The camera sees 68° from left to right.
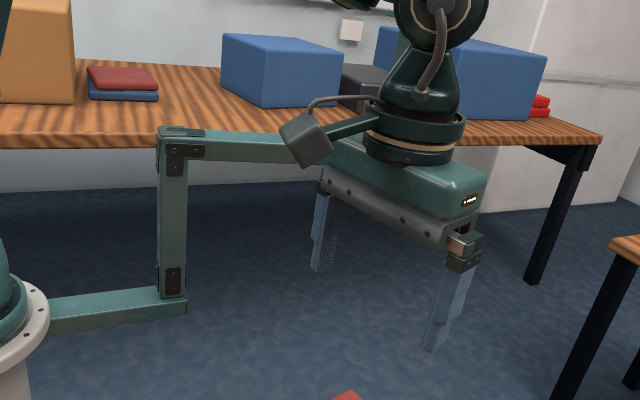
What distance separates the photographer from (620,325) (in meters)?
2.316

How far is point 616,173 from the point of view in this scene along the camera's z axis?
12.351 feet

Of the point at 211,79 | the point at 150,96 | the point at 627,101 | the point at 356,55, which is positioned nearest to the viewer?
the point at 150,96

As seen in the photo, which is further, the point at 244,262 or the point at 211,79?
the point at 244,262

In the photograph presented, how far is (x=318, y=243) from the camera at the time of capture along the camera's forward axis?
1.338 feet

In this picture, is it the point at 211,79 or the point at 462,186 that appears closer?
the point at 462,186

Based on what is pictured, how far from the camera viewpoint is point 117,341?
5.761 ft

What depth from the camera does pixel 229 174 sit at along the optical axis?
3.162 meters

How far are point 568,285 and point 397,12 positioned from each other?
2.725 m

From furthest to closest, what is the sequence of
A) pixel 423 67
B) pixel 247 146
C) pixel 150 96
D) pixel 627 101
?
pixel 627 101
pixel 150 96
pixel 247 146
pixel 423 67

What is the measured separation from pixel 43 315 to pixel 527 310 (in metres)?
2.262

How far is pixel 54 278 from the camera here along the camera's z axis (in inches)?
80.06

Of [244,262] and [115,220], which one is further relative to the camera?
[115,220]

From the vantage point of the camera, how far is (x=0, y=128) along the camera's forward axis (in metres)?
1.217

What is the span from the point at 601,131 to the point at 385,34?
2.064 metres

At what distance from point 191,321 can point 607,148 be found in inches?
129.23

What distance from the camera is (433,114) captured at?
299 mm

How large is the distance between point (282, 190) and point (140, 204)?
3.015 feet

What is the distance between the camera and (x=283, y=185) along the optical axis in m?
3.293

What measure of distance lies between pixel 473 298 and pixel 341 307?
699 mm

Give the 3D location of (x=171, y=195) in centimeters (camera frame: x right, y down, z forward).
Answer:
(-17.7, -0.5, 56.5)

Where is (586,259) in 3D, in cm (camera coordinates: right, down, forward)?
(164.1, 36.6, 291.6)

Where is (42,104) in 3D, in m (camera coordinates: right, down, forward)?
(-0.840, -0.289, 1.433)
